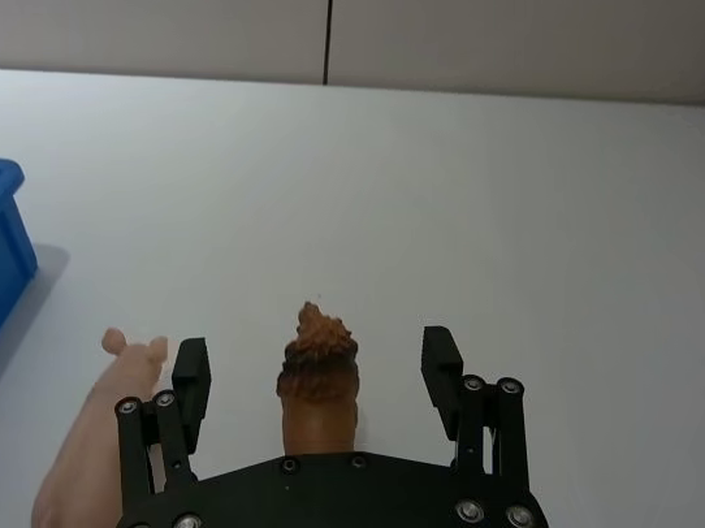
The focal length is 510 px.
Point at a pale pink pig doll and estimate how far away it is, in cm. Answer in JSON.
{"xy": [78, 494], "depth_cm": 17.3}
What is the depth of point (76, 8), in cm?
49.5
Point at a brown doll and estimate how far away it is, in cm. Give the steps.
Location: (319, 377)
Edges: (279, 378), (358, 378)
Apparent span = 358 - 279 = 79 px
Physical span: about 3.2 cm
Distance = focal length * physical span / apparent span = 510 * 3.2 / 79 = 20.7 cm
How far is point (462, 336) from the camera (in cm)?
29.7
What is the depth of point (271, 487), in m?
0.11
